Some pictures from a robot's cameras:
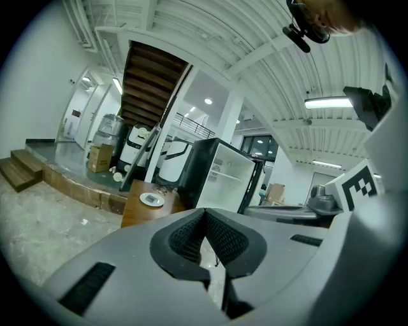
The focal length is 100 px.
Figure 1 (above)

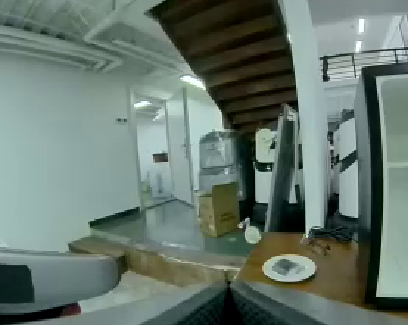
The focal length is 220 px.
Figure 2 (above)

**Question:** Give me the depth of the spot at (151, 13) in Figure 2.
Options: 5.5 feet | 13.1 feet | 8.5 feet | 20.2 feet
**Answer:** 8.5 feet

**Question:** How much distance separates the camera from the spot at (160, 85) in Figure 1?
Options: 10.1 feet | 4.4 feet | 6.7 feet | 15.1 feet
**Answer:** 6.7 feet

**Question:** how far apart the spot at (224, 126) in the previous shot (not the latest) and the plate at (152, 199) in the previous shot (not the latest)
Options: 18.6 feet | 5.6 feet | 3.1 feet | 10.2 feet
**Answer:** 5.6 feet

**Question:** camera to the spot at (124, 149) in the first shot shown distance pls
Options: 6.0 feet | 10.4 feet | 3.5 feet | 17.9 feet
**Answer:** 6.0 feet

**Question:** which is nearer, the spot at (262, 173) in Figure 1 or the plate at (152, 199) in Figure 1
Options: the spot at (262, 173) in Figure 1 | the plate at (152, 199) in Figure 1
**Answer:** the plate at (152, 199) in Figure 1

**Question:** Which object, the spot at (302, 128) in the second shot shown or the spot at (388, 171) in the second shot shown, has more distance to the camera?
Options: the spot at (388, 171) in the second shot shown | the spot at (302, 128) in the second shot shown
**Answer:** the spot at (302, 128) in the second shot shown

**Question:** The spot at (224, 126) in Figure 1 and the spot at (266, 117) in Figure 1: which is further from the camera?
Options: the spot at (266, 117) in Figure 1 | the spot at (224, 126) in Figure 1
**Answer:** the spot at (266, 117) in Figure 1

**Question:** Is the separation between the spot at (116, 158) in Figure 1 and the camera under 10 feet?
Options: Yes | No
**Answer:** Yes

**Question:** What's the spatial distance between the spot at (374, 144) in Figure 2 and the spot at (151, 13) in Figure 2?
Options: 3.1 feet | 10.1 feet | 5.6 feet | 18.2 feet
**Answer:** 10.1 feet

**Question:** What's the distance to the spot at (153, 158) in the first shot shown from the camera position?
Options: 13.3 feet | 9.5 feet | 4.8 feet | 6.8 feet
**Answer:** 4.8 feet

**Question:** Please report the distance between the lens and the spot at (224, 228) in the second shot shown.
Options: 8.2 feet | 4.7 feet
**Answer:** 8.2 feet

